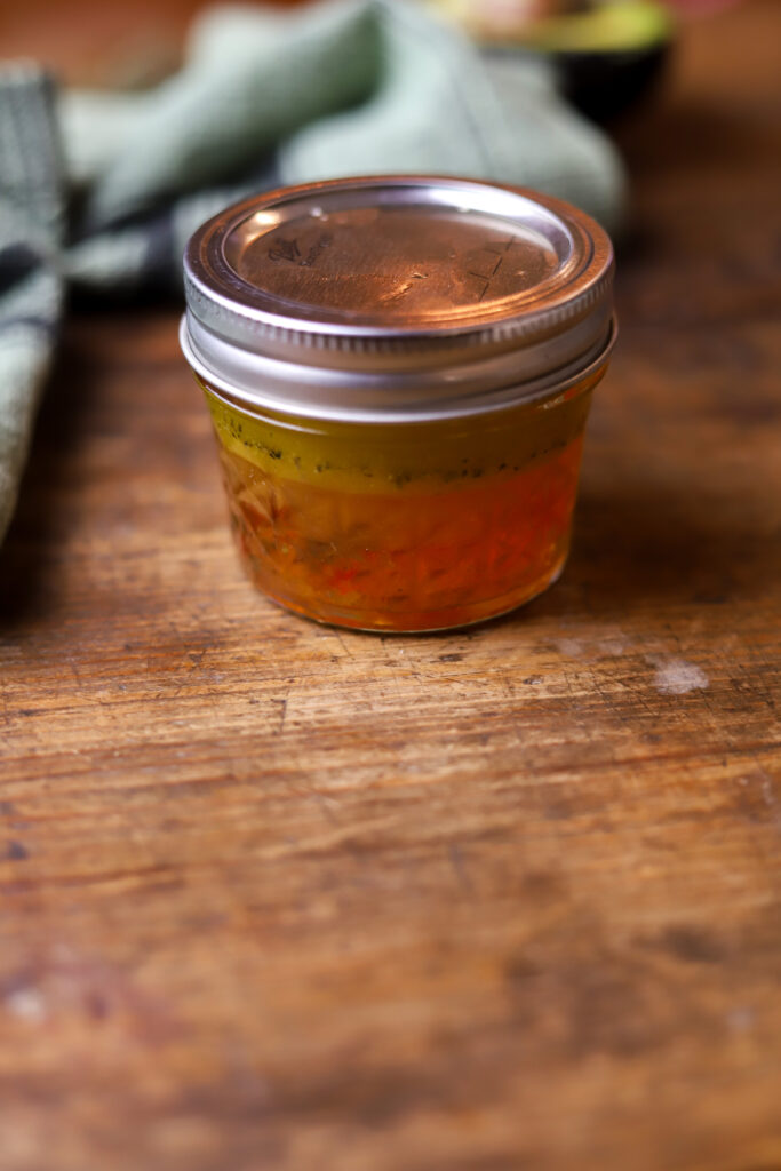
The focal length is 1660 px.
Question: Is the glass jar at pixel column 399, row 390 less than 200 mm out from the lens? (Y/N)
Answer: N

Question: Is the metal jar lid at pixel column 395, row 299 less than 700 mm out from the lens? (Y/N)
Answer: Y

Question: Is the spot at pixel column 411, row 765 less than 110 mm out from the lens? (Y/N)
Answer: N

Question: Is the spot at pixel column 2, row 893 less than 100 mm out from the lens? (Y/N)
Answer: N

